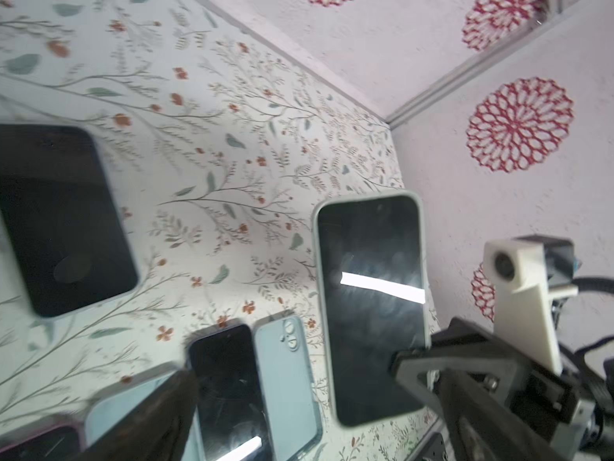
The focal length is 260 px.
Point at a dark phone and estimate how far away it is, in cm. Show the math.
Pixel: (55, 220)
Endpoints: (28, 124), (89, 305)
Apparent span = sqrt((89 - 28)^2 + (305 - 124)^2) = 191 px
Real span ≈ 14.8 cm
Depth = focal length * real span / apparent span = 260 * 14.8 / 191 = 20.1 cm
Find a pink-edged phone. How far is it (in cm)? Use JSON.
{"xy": [18, 446], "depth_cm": 17.3}
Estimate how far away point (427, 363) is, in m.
0.18
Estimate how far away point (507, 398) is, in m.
0.17
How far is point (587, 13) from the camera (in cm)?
55.9
